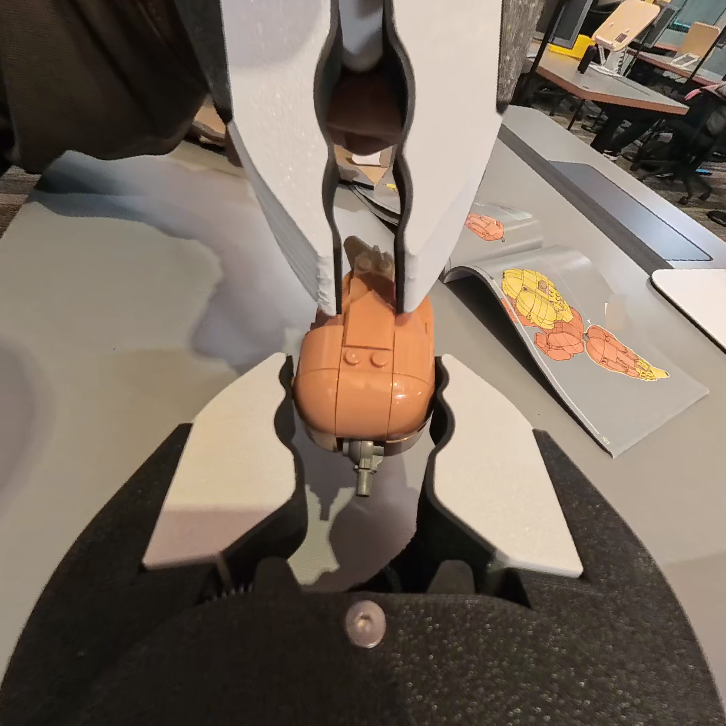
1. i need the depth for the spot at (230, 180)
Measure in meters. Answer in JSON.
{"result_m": 0.357}
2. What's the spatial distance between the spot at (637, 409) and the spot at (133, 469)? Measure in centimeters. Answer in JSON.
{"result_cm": 31.0}
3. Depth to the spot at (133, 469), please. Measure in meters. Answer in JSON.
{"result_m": 0.166}
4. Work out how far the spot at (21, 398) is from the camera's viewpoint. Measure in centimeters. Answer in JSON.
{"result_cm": 18.0}
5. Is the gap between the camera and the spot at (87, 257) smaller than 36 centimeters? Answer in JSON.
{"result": true}
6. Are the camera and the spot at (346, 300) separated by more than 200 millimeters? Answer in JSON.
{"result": false}
